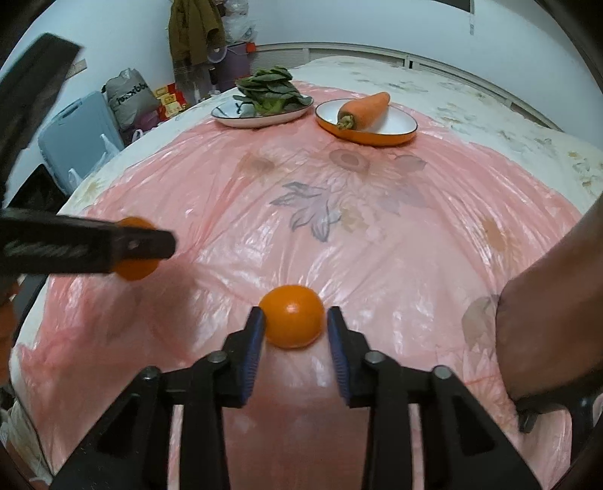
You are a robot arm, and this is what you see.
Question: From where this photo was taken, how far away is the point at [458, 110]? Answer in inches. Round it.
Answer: 17 inches

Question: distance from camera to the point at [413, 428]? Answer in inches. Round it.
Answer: 4 inches

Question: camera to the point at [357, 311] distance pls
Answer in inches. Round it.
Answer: 6 inches

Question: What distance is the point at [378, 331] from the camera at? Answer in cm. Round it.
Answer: 14 centimeters

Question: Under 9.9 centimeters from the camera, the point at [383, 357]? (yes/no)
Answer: Yes

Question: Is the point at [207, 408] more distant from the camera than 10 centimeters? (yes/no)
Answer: No

